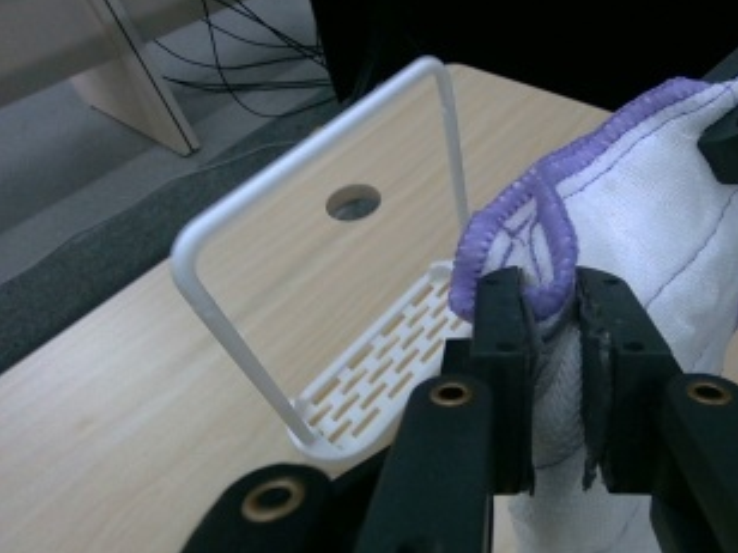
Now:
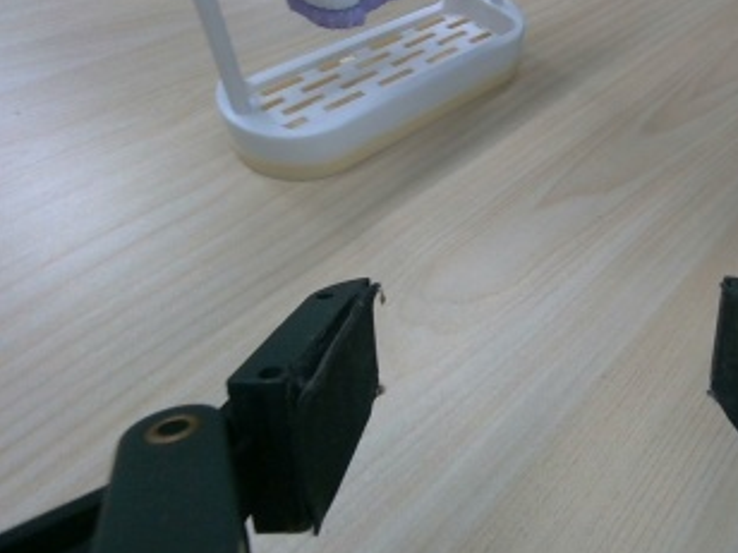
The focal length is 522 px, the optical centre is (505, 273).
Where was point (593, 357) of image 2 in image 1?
out of view
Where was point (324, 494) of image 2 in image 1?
on the gripper
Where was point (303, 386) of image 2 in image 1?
on the gripper
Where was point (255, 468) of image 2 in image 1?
on the gripper
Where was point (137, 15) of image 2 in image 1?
[205, 333]
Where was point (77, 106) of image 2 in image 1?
[185, 438]
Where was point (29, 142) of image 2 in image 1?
[162, 481]
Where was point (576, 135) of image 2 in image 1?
hidden
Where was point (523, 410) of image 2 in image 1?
out of view
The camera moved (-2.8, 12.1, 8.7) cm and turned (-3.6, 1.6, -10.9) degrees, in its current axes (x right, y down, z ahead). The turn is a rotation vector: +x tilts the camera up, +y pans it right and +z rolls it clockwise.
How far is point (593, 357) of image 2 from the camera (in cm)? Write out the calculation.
Match in image 1: out of view, so can't triangulate
Depth ≈ 19.4 cm
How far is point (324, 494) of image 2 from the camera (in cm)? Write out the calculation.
Match in image 1: it moves with the camera, so can't triangulate
Depth ≈ 7.3 cm
